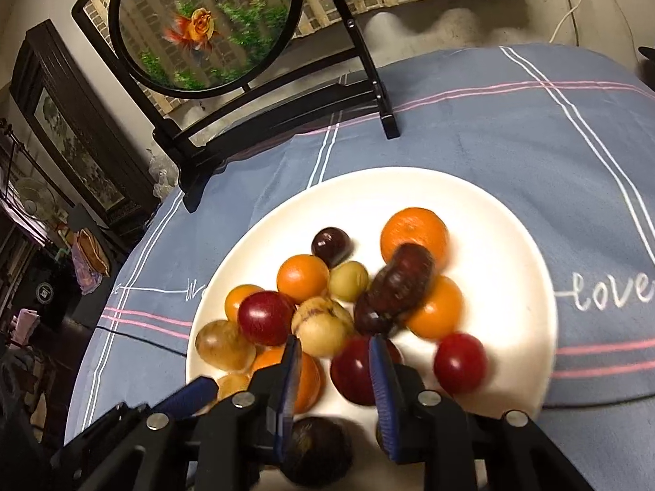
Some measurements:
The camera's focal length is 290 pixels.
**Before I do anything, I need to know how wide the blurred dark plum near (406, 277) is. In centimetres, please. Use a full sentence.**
Edge to edge, the blurred dark plum near (406, 277) spans 2.4 centimetres.

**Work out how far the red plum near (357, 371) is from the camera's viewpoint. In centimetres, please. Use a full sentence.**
The red plum near (357, 371) lies at roughly 13.8 centimetres from the camera.

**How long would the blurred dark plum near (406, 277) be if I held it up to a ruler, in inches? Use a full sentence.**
The physical length of the blurred dark plum near (406, 277) comes to roughly 1.5 inches.

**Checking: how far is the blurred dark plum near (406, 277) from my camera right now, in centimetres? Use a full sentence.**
The estimated depth of the blurred dark plum near (406, 277) from the camera is 13.4 centimetres.

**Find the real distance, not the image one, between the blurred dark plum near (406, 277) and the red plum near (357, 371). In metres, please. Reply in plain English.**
Straight-line distance, the blurred dark plum near (406, 277) to the red plum near (357, 371): 0.051 metres.

